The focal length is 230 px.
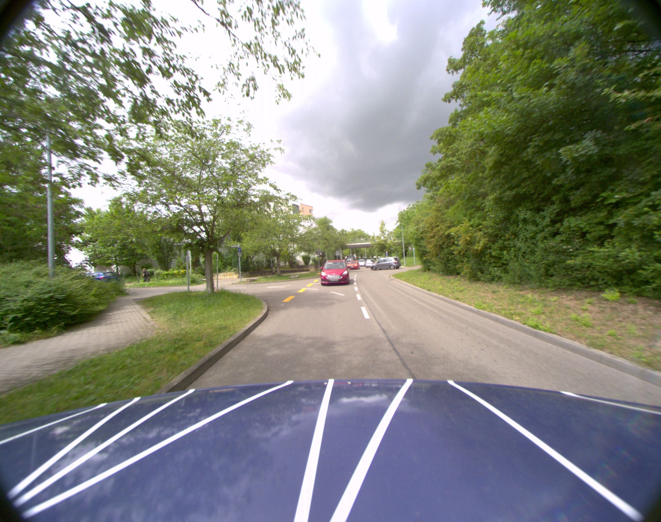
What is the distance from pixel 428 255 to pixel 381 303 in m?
9.35

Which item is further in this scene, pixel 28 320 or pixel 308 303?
pixel 308 303

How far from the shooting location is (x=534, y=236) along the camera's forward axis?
6.93 metres

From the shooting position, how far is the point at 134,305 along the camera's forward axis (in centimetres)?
1007

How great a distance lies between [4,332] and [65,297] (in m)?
1.15

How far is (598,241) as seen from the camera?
5.09 m

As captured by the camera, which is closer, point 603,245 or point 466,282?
point 603,245

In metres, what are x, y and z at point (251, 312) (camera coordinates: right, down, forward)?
(-2.47, 1.50, 7.18)

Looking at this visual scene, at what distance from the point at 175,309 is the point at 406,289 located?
10.1m

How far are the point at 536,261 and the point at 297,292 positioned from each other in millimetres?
10110

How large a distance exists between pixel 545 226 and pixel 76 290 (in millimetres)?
12828

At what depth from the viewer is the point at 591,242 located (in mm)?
5203

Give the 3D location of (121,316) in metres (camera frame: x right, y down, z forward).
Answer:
(-7.23, 1.82, 7.97)

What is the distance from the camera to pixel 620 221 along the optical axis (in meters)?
4.53

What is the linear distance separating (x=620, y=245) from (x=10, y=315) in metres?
12.9

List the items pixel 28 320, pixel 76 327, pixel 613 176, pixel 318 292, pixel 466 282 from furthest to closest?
pixel 318 292
pixel 466 282
pixel 76 327
pixel 28 320
pixel 613 176

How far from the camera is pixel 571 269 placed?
500 centimetres

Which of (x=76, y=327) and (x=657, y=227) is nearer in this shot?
(x=657, y=227)

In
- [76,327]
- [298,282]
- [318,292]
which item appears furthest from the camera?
[298,282]

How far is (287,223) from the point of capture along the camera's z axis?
70.2 feet

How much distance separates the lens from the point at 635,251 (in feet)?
14.3

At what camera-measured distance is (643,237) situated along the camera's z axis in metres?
4.28

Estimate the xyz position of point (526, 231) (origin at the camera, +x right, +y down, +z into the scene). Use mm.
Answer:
(5956, -987, 7105)
